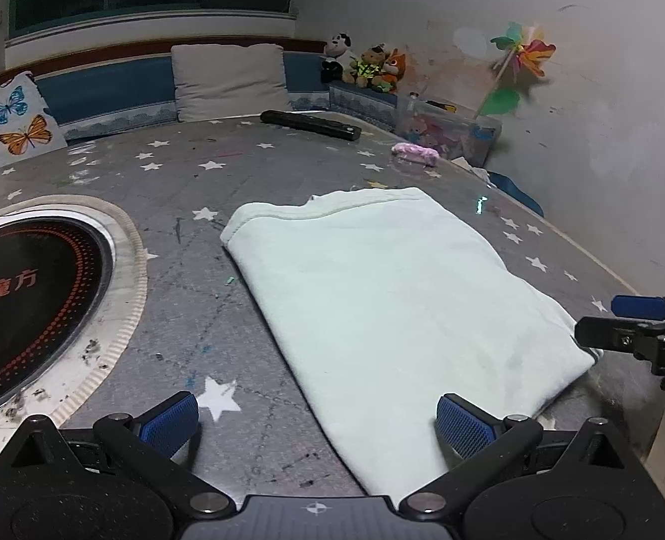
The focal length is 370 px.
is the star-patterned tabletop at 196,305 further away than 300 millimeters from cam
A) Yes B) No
B) No
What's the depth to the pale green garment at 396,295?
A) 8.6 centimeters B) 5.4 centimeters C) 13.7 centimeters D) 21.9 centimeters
D) 21.9 centimeters
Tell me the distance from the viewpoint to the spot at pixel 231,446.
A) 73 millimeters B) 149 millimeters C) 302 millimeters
B) 149 millimeters
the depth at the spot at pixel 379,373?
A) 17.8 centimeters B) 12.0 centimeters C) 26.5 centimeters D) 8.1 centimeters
A) 17.8 centimeters
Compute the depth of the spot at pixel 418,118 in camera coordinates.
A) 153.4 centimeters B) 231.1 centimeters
A) 153.4 centimeters
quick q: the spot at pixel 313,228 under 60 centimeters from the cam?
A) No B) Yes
B) Yes
